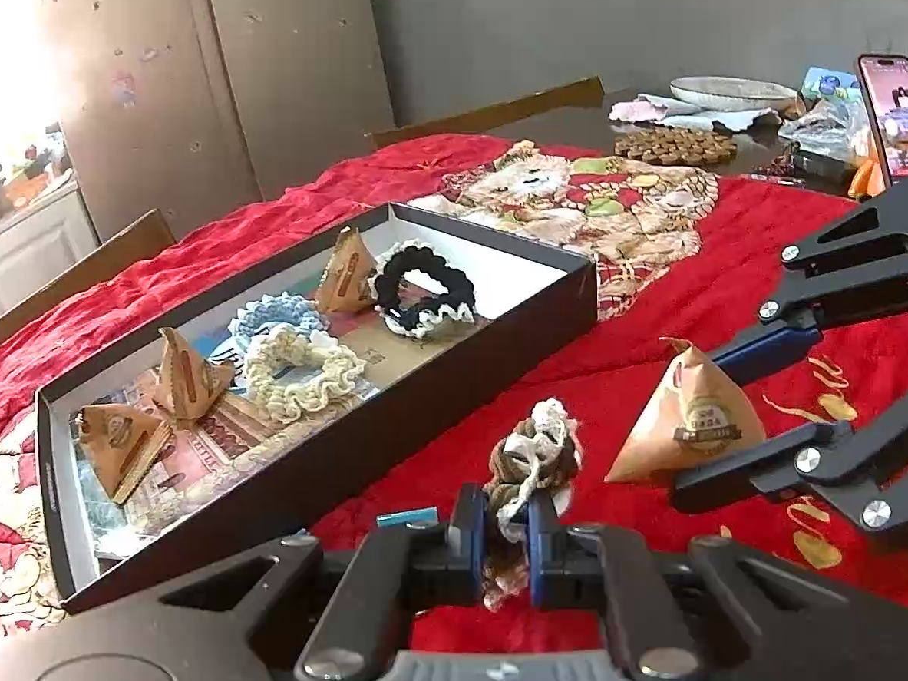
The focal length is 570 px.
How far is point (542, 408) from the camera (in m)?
0.163
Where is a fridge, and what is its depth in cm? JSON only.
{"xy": [206, 24], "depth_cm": 110.9}
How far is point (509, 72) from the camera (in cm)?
129.2
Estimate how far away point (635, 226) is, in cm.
45.1
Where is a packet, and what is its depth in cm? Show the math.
Position in the image: (342, 290)
Edge pixels: (344, 311), (346, 227)
Size in pixels = √((346 − 344)² + (311 − 227)²) = 84 px
True size ≈ 5.6 cm
Depth = focal length × true size ÷ size in pixels = 570 × 5.6 ÷ 84 = 38.0 cm
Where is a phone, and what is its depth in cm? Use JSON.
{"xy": [905, 141], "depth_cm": 41.2}
